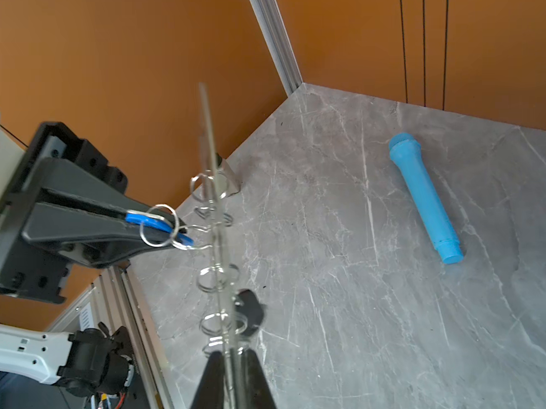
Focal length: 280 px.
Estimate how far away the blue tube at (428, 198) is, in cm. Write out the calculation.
True size ≈ 22.7 cm
Endpoints: (397, 135), (459, 261)
Size in the image = √((459 − 397)² + (261 − 135)²) = 140 px
Depth = focal length × true size ÷ size in the image = 280 × 22.7 ÷ 140 = 45.4 cm
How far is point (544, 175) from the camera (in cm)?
40.4
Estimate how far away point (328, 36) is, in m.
0.65
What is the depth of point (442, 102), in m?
0.54
